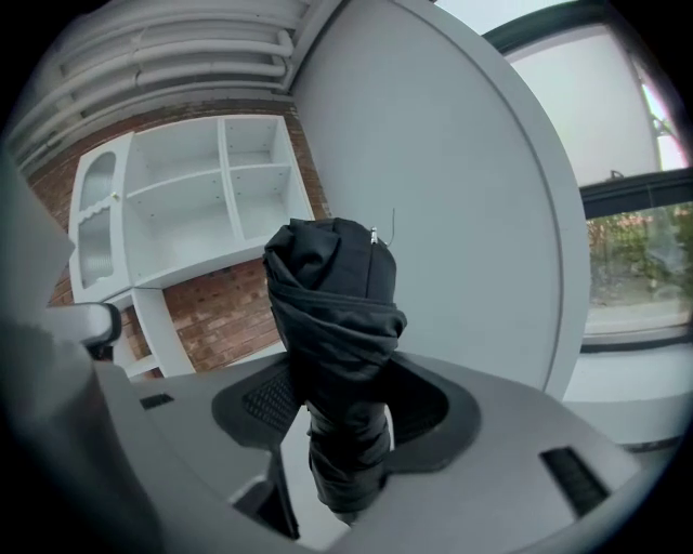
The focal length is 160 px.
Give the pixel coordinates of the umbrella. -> <330, 346>
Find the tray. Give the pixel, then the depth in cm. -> I don't see any tray in this image.
